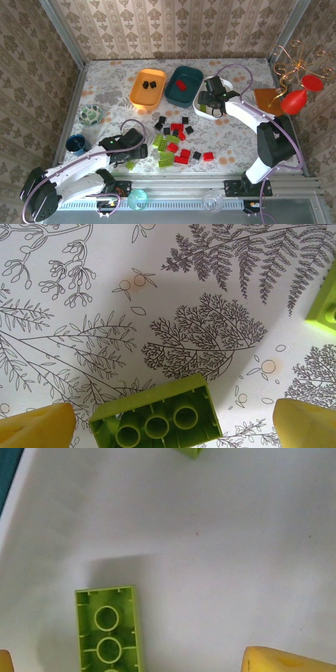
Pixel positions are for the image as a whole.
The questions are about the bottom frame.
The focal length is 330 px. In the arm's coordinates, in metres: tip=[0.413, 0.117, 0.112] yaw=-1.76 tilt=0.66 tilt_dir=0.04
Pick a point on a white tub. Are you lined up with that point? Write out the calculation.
White tub: at (289, 541)
Going straight down, the gripper lands at: (156, 637)
Error right in the image ≈ 0.076 m
Error up in the image ≈ 0.051 m
Image right, in the arm's axes = (cos(yaw), sin(yaw)) = (cos(-1.76), sin(-1.76)) = (-0.188, -0.982)
Image up, in the arm's axes = (-sin(yaw), cos(yaw)) = (0.982, -0.188)
Move = error right × image right + error up × image up = 0.076 × (-0.188, -0.982) + 0.051 × (0.982, -0.188) = (0.036, -0.084) m
Target = tip + move = (0.413, 0.117) + (0.036, -0.084) = (0.449, 0.033) m
Length of the move = √(0.036² + (-0.084)²) = 0.091 m
Lined up (within 0.02 m)? 0.091 ≥ 0.02, so no
